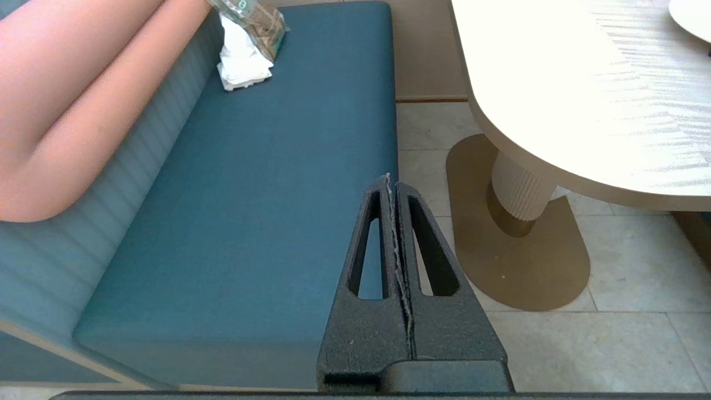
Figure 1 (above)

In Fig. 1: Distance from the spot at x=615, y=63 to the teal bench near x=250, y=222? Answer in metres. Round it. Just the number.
0.55
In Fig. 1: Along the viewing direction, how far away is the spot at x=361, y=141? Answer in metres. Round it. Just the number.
0.74
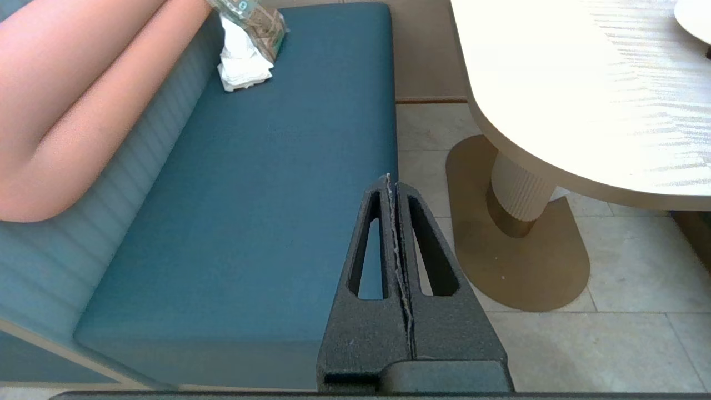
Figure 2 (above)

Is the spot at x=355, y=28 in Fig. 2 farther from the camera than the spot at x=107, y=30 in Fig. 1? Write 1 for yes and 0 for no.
1
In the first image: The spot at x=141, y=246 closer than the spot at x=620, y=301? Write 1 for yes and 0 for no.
1
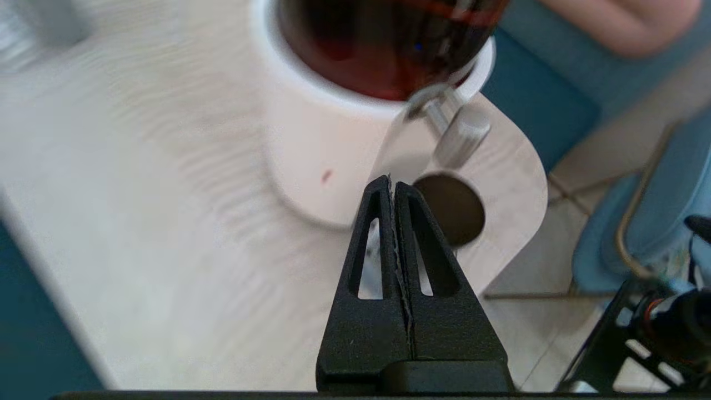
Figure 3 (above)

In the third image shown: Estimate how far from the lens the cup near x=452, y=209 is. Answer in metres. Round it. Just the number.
0.33
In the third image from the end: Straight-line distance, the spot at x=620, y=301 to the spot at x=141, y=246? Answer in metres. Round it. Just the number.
1.11
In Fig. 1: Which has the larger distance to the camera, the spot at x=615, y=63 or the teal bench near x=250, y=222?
teal bench near x=250, y=222
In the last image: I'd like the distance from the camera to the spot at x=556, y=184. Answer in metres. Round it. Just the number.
1.44
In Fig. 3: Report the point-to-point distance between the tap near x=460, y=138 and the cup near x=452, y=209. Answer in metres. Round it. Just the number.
0.10
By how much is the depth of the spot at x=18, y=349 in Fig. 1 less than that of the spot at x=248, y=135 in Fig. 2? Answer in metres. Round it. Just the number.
0.26
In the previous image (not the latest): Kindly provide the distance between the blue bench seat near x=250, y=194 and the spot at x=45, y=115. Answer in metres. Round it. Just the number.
0.30
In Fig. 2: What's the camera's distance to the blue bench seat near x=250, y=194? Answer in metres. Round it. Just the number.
0.67
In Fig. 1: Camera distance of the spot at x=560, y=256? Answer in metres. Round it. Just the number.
0.99
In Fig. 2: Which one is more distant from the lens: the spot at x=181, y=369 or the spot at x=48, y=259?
spot at x=181, y=369
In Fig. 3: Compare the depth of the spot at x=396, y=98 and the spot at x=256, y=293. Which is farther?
spot at x=256, y=293
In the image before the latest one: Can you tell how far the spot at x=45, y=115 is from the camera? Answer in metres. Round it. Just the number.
0.49
